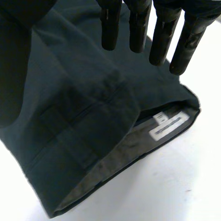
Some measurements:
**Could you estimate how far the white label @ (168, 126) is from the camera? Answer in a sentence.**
Looking through the camera, the white label @ (168, 126) is about 27.3 cm away.

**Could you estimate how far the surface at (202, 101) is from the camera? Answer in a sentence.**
Looking through the camera, the surface at (202, 101) is about 33.2 cm away.

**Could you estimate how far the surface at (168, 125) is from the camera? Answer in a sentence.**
Looking through the camera, the surface at (168, 125) is about 27.3 cm away.

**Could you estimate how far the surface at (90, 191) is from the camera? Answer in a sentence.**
Looking through the camera, the surface at (90, 191) is about 19.7 cm away.

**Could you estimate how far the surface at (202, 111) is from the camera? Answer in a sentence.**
Looking through the camera, the surface at (202, 111) is about 31.6 cm away.

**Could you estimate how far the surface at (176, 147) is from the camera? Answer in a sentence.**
Looking through the camera, the surface at (176, 147) is about 25.9 cm away.

